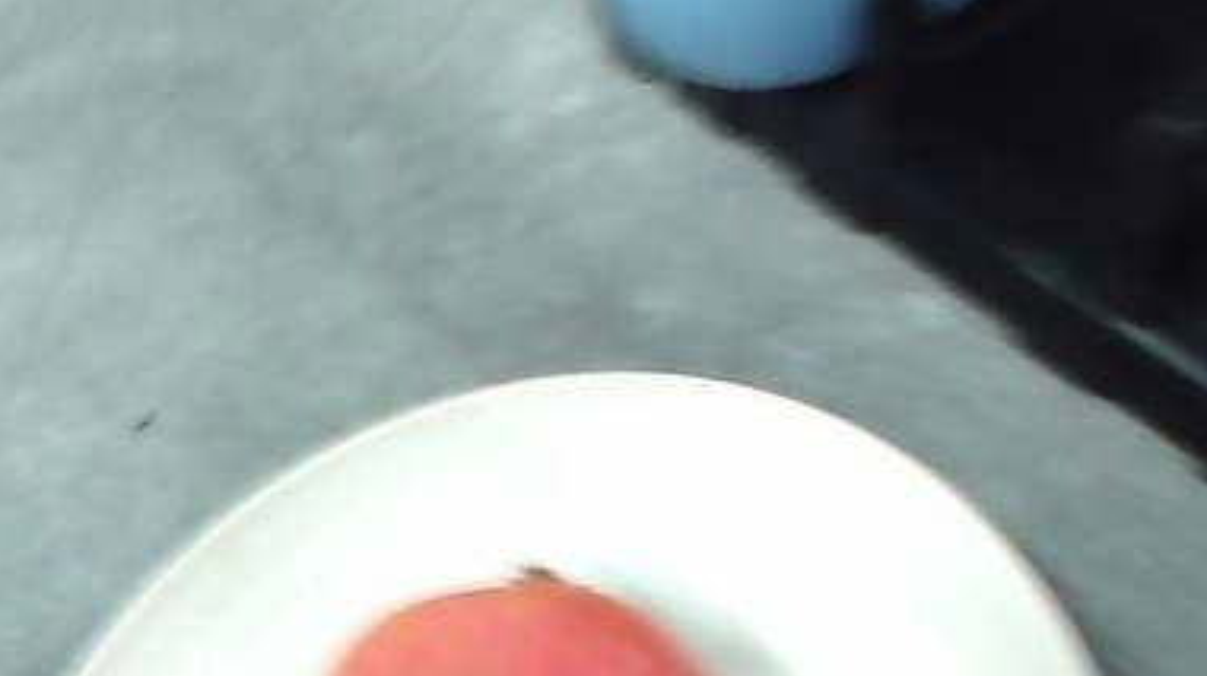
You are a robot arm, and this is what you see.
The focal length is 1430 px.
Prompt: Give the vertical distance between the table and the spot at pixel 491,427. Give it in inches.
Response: 0.7 inches

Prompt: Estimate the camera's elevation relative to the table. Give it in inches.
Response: 10.3 inches

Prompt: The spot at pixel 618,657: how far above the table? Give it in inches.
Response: 2.3 inches

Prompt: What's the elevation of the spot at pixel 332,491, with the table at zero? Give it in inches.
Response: 0.7 inches

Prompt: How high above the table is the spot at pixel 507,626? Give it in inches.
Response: 2.5 inches

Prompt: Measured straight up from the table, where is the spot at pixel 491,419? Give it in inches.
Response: 0.8 inches

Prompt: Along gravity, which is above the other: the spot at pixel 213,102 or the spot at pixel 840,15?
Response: the spot at pixel 840,15

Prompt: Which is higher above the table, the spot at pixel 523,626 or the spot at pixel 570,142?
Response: the spot at pixel 523,626

